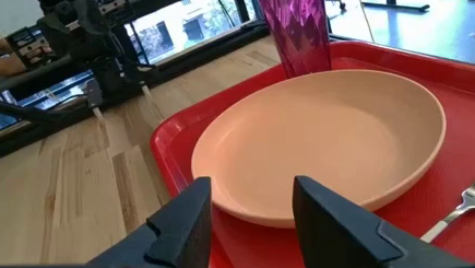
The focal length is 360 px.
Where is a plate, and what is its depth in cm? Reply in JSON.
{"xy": [343, 127], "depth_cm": 40.6}
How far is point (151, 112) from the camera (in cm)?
64.8
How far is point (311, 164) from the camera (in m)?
0.370
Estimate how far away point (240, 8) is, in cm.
272.6
